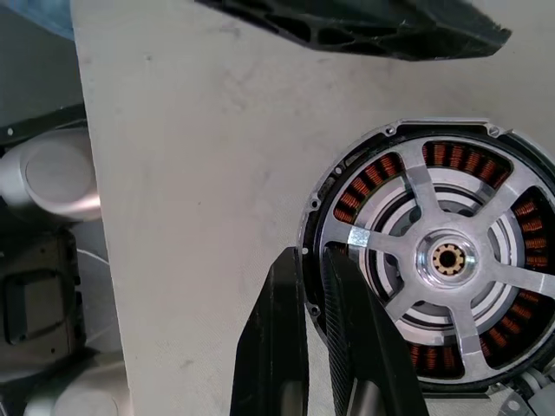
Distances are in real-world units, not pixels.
The segment joining pixel [180, 185] and pixel [202, 353] has a length of 8.4 centimeters.
The depth at pixel [499, 259] is 9.3 centimeters.
The distance between the lens and pixel [445, 22] is 7.7 centimeters.
The distance between the camera and pixel [202, 353] comes out to 16.7 centimeters.
